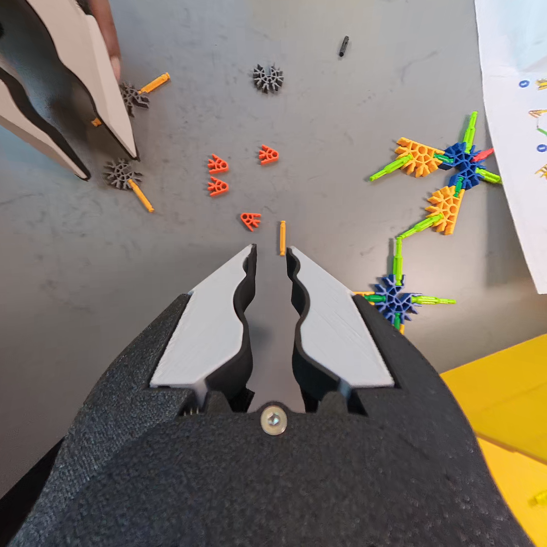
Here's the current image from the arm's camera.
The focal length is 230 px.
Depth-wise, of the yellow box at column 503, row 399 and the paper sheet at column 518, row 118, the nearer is the yellow box.
